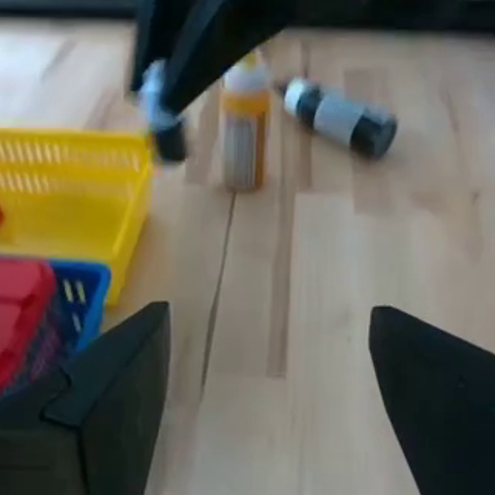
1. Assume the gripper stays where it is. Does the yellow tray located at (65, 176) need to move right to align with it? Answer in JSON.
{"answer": true}
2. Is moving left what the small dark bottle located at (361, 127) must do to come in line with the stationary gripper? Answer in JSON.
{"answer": true}
